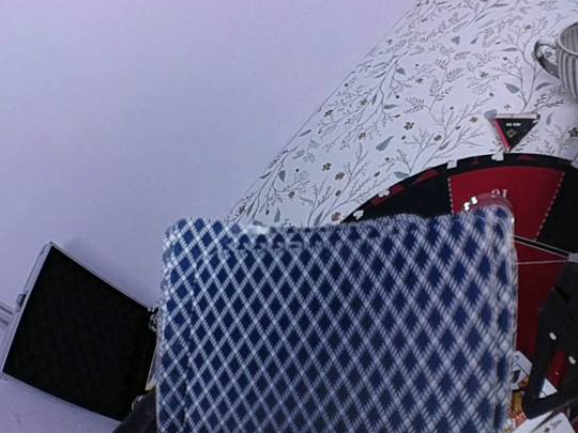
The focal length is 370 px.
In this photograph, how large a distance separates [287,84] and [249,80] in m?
0.07

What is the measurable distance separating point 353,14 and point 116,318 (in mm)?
708

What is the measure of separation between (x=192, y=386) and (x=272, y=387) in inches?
0.70

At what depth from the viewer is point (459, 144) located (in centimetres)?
41.9

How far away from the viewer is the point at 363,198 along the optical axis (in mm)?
472

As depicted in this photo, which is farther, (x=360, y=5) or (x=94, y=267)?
(x=360, y=5)

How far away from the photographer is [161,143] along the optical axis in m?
0.56

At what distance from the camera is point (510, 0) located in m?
0.51

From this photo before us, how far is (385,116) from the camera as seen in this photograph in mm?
542

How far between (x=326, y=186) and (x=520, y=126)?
0.28 metres

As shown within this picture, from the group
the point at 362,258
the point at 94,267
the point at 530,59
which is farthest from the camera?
the point at 94,267

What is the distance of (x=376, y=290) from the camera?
0.06m

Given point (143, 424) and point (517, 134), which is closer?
point (143, 424)

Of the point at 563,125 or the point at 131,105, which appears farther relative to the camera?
the point at 131,105

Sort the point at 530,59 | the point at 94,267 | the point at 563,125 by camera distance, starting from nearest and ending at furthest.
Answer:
the point at 563,125 < the point at 530,59 < the point at 94,267

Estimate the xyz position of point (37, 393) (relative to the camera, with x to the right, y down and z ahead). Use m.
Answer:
(-0.307, 0.223, 0.340)

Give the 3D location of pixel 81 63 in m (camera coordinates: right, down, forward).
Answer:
(-0.309, -0.230, 0.453)

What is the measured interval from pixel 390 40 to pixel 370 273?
752 mm

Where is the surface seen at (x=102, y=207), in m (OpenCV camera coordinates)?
(-0.302, -0.013, 0.538)

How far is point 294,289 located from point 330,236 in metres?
0.01

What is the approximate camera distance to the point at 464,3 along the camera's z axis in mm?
596

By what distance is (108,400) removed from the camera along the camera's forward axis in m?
0.43

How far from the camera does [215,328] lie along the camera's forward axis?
0.231ft
